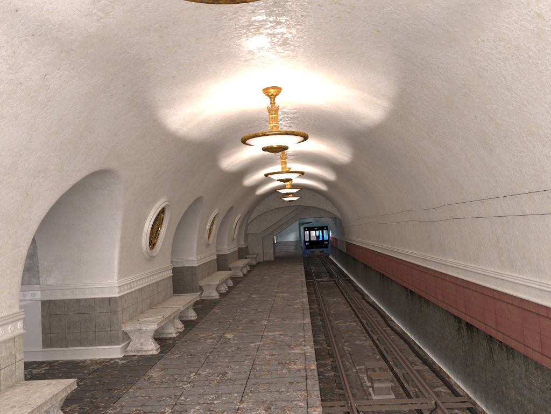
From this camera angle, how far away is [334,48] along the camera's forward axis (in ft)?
17.5

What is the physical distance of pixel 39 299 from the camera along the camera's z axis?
307 inches

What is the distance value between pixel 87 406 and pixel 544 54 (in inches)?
227

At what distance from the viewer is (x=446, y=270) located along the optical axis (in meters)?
8.44

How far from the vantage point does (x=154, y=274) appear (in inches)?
382

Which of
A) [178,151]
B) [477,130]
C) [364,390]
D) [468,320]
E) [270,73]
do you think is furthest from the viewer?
[364,390]

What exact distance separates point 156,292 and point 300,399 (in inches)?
206

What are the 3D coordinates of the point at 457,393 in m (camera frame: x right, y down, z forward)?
(3.01, 3.09, 7.92)

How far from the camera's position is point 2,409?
4.16 metres

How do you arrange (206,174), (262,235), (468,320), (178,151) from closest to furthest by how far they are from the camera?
(468,320)
(178,151)
(206,174)
(262,235)

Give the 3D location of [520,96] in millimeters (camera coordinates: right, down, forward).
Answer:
(2108, -949, 4114)

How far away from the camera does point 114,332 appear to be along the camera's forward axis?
7.74 metres

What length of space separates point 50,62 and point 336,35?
9.06 feet

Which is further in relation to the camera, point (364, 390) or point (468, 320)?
point (364, 390)

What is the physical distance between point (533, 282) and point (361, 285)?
654 inches

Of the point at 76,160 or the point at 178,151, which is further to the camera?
the point at 178,151

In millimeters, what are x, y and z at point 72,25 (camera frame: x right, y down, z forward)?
(-1570, -1408, 3699)

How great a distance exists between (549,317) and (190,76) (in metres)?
4.84

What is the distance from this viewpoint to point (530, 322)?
18.0 feet

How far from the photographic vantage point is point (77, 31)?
380 centimetres

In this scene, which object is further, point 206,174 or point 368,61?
point 206,174

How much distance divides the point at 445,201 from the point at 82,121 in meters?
5.55

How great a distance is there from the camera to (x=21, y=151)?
4.41 m
